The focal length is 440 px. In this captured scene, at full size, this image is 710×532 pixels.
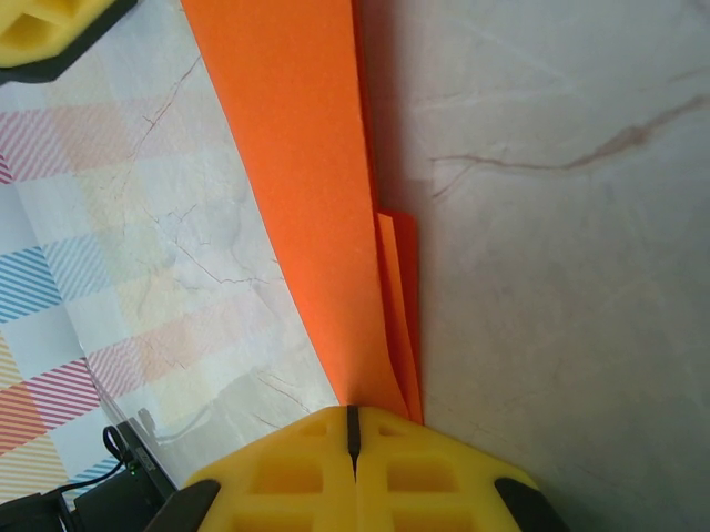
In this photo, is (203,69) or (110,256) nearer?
(203,69)

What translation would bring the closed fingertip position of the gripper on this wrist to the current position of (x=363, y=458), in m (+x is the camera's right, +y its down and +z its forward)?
(0.001, -0.005, -0.025)

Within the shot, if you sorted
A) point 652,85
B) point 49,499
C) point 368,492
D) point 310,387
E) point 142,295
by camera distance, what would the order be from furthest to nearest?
1. point 49,499
2. point 142,295
3. point 310,387
4. point 368,492
5. point 652,85

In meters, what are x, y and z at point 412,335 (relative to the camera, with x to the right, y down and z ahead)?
(0.010, 0.011, 0.072)

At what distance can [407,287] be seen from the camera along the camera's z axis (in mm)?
69

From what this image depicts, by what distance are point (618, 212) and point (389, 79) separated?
0.110 feet

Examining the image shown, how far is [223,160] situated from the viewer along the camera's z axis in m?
0.104

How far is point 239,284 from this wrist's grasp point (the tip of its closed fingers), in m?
0.053

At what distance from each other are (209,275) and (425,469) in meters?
0.092

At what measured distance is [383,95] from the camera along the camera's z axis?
0.062 m

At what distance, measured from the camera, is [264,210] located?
88 millimetres

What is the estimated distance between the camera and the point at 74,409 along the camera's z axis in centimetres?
63.9

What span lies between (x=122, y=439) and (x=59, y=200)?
265 millimetres

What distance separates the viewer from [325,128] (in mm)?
67

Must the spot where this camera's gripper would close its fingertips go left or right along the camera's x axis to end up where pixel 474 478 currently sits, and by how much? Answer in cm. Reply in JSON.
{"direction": "right", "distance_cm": 1.6}

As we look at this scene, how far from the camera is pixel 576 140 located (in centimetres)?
4.5

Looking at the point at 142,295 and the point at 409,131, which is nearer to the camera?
the point at 409,131

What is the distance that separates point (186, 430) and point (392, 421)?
203 mm

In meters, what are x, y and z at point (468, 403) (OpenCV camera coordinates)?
(0.019, 0.022, 0.070)

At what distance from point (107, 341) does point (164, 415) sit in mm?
131

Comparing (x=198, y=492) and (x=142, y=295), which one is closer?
(x=198, y=492)

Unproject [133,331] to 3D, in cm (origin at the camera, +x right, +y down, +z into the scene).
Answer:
(-13.1, 3.9, 26.4)

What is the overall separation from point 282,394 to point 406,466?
0.063 m

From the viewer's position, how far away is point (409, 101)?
59mm

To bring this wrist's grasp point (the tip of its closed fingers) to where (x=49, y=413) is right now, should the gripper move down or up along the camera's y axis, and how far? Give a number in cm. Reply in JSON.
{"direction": "down", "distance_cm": 17.5}

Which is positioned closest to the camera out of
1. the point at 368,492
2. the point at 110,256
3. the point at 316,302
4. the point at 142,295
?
the point at 368,492

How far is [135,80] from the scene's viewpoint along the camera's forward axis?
0.128 m
